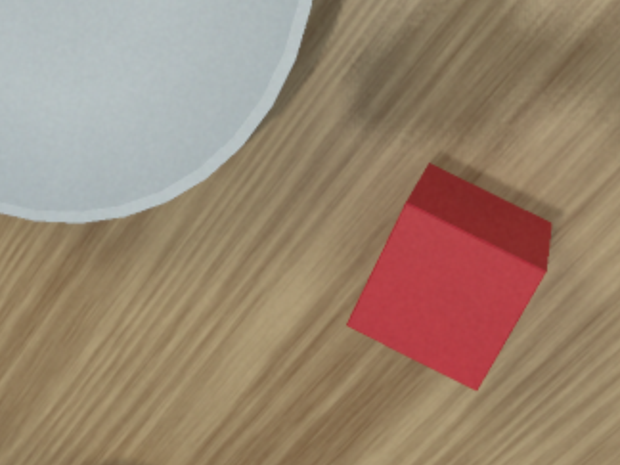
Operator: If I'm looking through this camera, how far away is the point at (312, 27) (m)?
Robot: Maybe 0.245 m.
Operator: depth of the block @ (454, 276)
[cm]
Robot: Roughly 21.9 cm.
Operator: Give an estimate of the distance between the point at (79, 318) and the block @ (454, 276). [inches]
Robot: Estimated: 5.0 in.
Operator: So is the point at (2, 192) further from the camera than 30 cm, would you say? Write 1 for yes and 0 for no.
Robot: 0
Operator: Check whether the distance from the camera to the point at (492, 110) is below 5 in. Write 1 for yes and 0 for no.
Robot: 0
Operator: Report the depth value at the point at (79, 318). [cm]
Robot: 29.4 cm, roughly.
